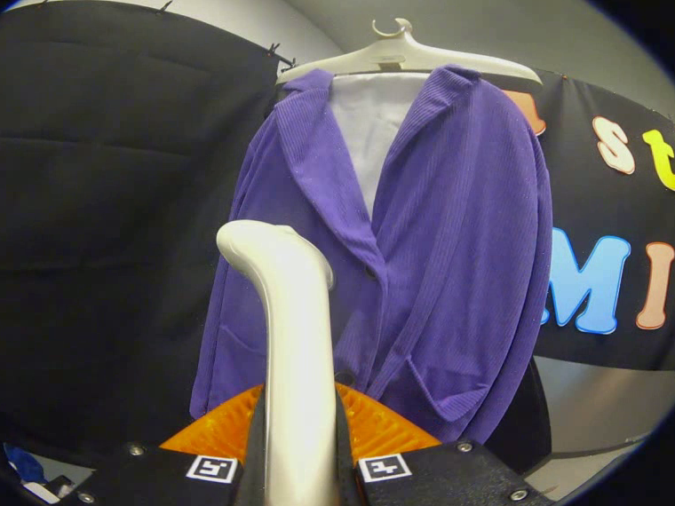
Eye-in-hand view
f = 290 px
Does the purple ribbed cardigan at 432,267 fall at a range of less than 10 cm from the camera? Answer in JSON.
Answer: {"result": false}
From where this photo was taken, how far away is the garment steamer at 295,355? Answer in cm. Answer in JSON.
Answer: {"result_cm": 11.7}
